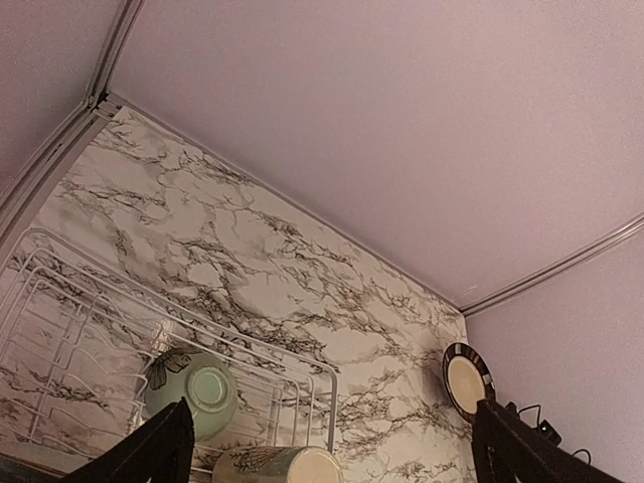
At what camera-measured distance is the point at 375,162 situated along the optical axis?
0.647 meters

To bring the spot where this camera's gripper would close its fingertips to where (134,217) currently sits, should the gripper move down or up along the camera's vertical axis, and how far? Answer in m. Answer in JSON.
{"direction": "up", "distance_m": 0.098}

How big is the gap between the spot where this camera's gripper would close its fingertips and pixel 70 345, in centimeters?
37.8

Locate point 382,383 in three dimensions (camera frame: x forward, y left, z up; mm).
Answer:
(643, -109, -273)

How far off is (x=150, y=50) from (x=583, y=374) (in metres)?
1.212

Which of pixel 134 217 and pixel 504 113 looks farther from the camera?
pixel 504 113

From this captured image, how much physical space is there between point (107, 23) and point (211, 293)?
1.536 feet

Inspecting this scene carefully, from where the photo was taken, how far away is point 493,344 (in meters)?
0.955

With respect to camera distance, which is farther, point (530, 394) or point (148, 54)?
point (530, 394)

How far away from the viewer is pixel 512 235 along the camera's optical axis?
793 millimetres

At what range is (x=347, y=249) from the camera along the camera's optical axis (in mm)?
775

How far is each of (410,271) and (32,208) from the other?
0.861 m

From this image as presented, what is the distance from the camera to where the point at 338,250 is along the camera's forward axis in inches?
29.40

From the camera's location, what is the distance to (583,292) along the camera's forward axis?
0.791 m

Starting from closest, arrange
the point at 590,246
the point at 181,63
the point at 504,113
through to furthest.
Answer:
1. the point at 181,63
2. the point at 504,113
3. the point at 590,246

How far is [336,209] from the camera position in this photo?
749mm

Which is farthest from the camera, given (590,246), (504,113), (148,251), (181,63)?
(590,246)

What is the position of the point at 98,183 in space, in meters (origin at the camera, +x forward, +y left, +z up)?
(0.420, 0.343, 0.096)

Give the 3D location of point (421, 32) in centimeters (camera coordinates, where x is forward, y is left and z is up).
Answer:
(44.2, -14.4, 33.5)

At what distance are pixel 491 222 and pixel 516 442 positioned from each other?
2.573 feet

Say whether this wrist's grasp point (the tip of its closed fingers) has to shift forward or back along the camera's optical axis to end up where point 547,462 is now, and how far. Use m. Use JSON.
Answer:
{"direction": "back", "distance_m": 0.039}

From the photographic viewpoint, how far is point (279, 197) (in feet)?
2.288

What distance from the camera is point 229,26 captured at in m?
0.440

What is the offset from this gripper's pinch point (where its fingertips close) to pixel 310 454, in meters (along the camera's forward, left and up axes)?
(0.197, 0.019, -0.147)

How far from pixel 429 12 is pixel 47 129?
2.063 ft

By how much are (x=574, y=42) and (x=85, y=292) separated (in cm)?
83.7

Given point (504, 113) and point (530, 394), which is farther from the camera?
point (530, 394)
